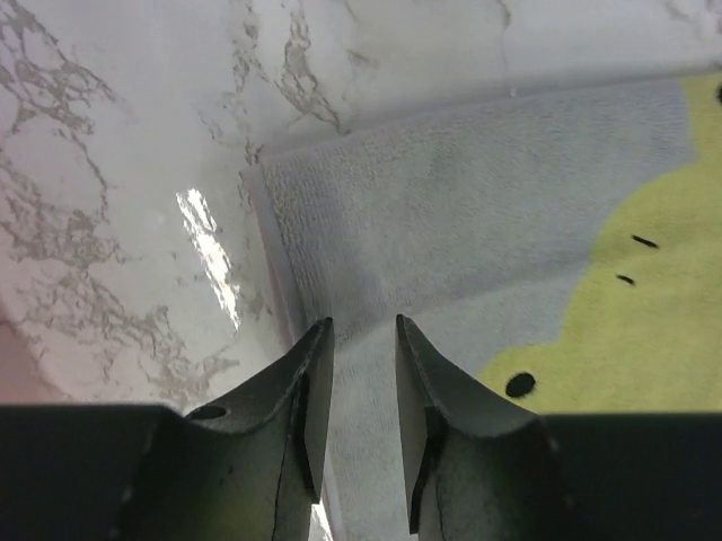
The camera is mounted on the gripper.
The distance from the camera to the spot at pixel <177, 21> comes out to 135 millimetres.
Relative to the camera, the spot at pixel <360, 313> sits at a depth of 172 millimetres.
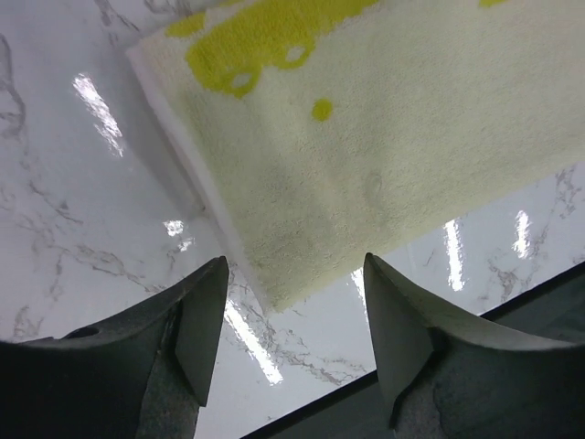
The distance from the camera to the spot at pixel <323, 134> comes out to 151 millimetres.
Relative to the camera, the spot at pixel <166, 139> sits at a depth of 148 millimetres.
